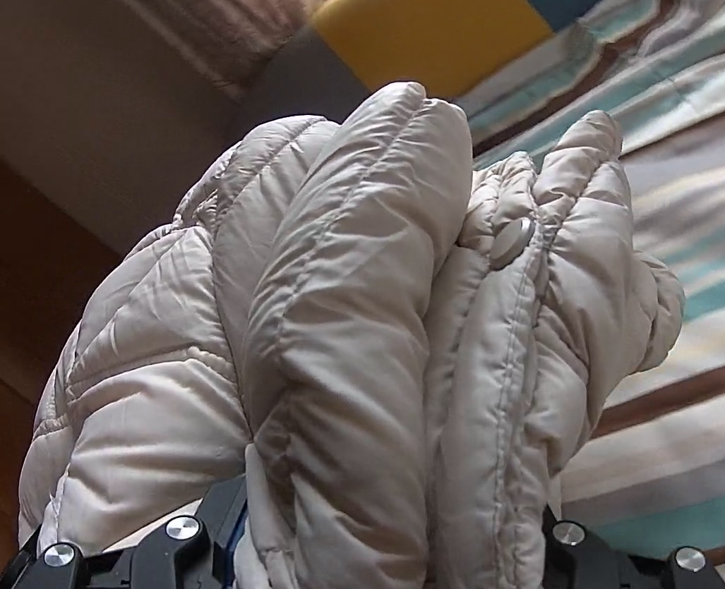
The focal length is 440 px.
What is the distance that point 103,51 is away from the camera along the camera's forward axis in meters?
1.125

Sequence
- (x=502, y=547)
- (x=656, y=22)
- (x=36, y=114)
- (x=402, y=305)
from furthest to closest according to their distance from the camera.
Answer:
(x=36, y=114), (x=656, y=22), (x=402, y=305), (x=502, y=547)

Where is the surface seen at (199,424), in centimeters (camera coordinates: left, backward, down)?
(4.3, -10.6, 3.3)

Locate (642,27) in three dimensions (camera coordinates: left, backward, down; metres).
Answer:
(-0.416, -0.471, -0.425)

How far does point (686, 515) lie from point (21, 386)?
5.409ft

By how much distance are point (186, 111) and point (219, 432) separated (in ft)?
4.789

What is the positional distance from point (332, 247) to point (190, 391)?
0.196 ft

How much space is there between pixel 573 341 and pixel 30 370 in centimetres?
164.6

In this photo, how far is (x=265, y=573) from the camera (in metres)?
0.067

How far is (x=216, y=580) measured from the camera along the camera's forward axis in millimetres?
65

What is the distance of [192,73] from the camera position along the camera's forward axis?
46.64 inches

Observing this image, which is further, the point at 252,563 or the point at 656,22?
the point at 656,22

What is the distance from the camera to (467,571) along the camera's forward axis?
6.3 centimetres

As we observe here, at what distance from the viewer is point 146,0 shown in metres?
0.908

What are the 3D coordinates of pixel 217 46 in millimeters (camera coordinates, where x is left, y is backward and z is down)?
(397, -1015, -693)

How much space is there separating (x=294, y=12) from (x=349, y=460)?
1.216m

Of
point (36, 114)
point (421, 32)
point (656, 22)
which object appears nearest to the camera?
point (656, 22)

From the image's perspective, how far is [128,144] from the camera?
1.397m

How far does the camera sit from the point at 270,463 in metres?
0.079

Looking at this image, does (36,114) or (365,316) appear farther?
(36,114)

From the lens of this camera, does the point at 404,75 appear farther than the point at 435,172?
Yes

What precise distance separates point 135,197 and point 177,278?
171.6 centimetres

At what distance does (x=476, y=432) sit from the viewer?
7.3 centimetres
